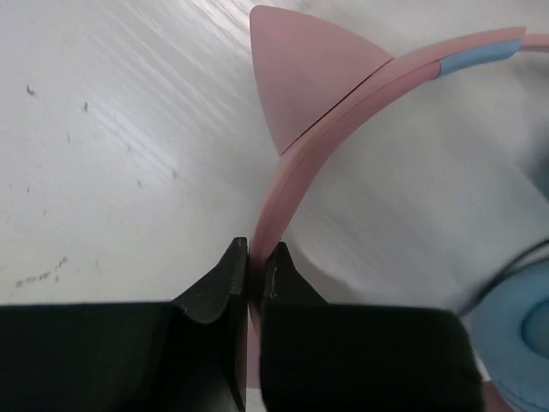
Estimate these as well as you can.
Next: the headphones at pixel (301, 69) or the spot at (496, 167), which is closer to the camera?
the headphones at pixel (301, 69)
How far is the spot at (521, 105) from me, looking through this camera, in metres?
approximately 0.148m
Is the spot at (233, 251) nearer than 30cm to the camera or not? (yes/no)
yes
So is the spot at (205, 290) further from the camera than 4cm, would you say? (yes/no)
yes
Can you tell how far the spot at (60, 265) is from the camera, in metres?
approximately 0.190m
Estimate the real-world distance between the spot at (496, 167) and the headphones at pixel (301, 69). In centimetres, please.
approximately 11.3cm
